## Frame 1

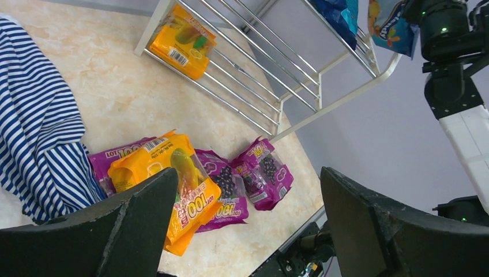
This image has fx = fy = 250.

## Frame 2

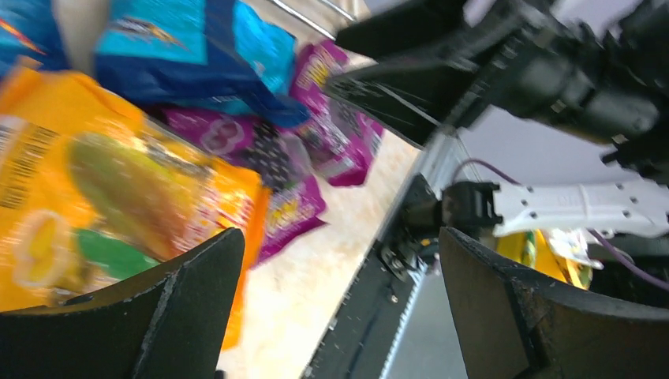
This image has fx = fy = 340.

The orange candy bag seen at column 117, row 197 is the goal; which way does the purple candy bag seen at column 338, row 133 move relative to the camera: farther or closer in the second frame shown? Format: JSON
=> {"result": "closer"}
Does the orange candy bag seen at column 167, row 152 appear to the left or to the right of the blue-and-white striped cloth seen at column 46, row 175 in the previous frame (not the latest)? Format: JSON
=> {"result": "right"}
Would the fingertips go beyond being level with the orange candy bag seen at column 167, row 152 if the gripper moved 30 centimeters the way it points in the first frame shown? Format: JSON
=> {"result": true}
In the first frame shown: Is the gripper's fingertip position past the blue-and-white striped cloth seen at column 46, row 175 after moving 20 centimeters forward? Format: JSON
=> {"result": true}
